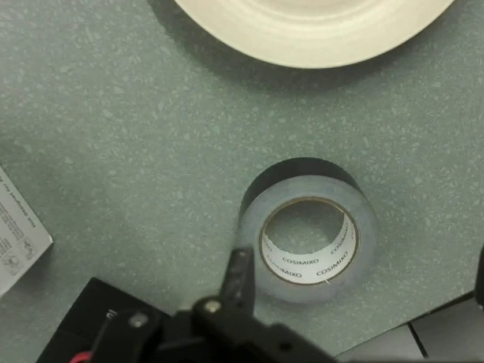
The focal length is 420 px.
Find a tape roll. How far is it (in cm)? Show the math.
Location: (302, 278)
Edge pixels: (273, 165), (337, 292)
Apparent span = sqrt((337 - 273)^2 + (292 - 165)^2) = 142 px
Physical span: about 12.2 cm
Distance from the camera = focal length * physical span / apparent span = 420 * 12.2 / 142 = 36.1 cm
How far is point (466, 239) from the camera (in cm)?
40.5
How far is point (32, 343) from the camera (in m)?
0.43
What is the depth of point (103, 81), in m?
0.34
